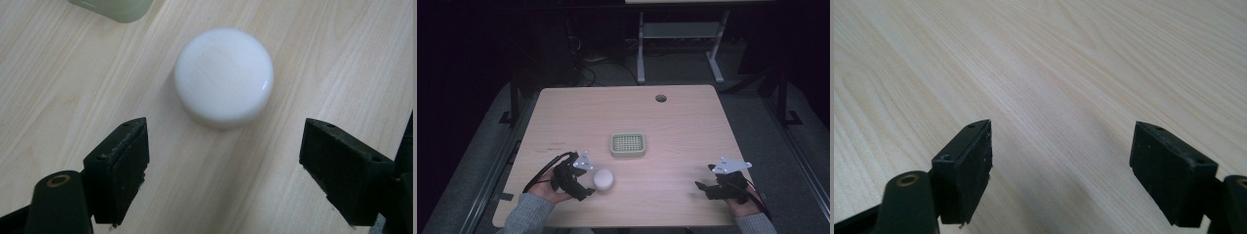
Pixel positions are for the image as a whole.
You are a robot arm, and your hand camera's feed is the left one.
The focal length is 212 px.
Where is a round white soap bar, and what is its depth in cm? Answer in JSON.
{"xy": [224, 77], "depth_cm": 13.1}
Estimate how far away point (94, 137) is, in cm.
16.7
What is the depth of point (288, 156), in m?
0.153
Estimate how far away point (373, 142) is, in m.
0.150
